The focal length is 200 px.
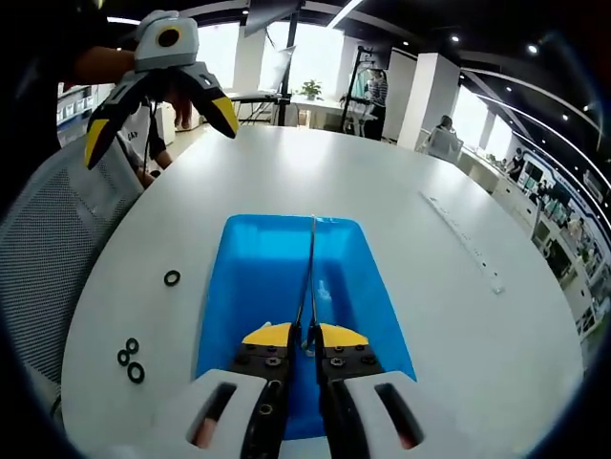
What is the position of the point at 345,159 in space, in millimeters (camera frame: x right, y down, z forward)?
(100, -195, 491)

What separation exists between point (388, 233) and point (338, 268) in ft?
0.381

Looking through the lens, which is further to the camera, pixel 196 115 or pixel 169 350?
pixel 196 115

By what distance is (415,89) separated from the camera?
296.7 cm

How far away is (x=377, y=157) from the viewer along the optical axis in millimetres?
567

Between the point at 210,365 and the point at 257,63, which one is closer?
the point at 210,365

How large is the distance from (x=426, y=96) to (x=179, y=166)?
4.412 m

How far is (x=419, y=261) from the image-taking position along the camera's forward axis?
238mm

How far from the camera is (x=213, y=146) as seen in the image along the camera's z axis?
1.510 feet

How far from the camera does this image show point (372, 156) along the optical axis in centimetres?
55.9

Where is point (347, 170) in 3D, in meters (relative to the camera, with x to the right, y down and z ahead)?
(0.090, -0.142, 0.427)

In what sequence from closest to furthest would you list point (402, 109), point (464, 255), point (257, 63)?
point (464, 255), point (257, 63), point (402, 109)

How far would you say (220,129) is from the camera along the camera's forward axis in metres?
0.162

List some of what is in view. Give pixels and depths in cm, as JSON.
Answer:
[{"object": "container", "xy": [254, 286], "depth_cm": 18.0}]

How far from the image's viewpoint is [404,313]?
178 millimetres

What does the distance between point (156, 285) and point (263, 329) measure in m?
0.143

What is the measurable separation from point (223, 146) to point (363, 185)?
1.198 feet

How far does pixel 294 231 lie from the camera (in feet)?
0.611
